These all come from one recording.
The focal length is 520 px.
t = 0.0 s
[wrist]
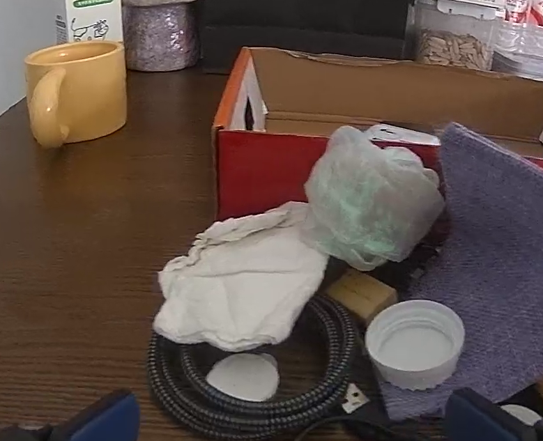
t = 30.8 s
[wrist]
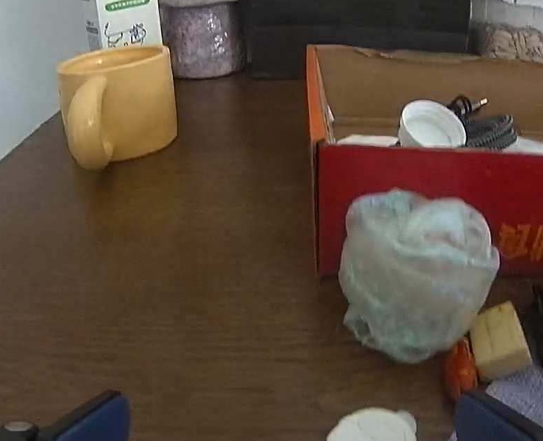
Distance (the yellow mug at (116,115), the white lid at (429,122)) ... 23 cm.
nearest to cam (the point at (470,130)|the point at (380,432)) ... The point at (380,432).
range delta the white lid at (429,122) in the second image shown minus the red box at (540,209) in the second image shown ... 8 cm.
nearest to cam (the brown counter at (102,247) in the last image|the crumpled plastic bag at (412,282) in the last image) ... The crumpled plastic bag.
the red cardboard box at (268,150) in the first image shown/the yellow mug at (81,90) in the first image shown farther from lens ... The yellow mug.
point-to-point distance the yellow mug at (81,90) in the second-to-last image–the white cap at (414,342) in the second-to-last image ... 35 cm.
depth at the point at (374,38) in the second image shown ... 57 cm.
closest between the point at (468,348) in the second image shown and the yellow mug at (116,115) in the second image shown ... The point at (468,348) in the second image shown.
